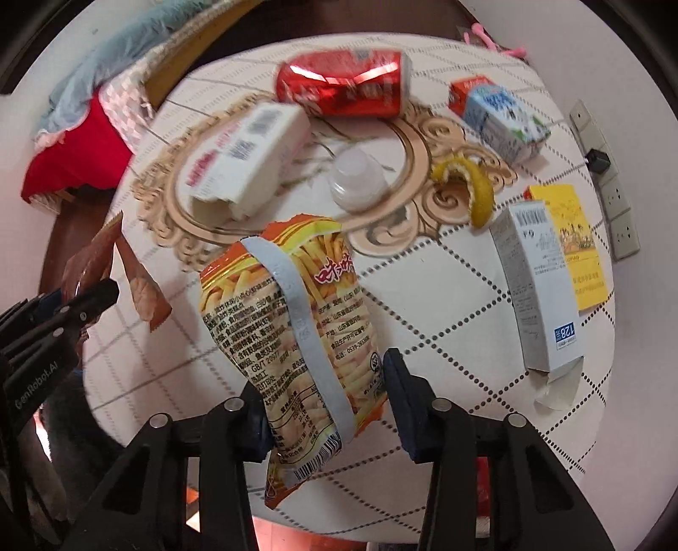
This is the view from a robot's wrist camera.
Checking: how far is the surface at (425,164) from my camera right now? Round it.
0.17m
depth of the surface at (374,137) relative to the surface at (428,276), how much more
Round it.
0.03m
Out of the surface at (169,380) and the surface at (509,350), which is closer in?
The surface at (509,350)
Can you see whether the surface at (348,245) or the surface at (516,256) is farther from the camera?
The surface at (348,245)
